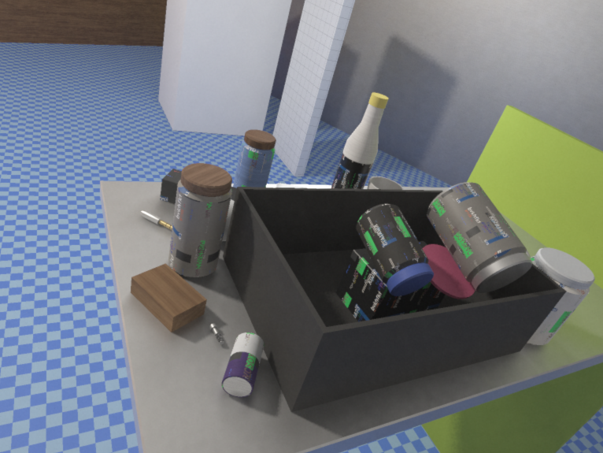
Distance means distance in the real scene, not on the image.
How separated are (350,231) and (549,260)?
0.959ft

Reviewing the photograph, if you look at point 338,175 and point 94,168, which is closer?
point 338,175

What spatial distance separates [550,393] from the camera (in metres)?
0.97

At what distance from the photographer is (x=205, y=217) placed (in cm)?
52.7

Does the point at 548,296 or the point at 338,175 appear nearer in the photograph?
the point at 548,296

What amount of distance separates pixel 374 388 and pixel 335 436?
0.267 ft

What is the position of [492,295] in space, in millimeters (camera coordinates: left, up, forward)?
(-296, -107, 666)

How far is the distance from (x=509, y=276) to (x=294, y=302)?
1.019 ft

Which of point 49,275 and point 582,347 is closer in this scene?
point 582,347

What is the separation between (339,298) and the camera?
0.62 meters

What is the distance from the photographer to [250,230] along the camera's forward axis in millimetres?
537

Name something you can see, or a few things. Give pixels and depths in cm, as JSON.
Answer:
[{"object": "block", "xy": [168, 296], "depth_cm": 50.8}, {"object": "jar", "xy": [478, 237], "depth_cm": 55.7}]

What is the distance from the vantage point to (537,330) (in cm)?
63.3

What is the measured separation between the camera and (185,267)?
56.6 cm

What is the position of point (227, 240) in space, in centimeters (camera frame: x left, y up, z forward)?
(10.5, -2.0, 61.4)

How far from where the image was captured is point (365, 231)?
537 millimetres

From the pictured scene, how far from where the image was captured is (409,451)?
1.25m

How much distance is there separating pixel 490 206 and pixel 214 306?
39.0cm
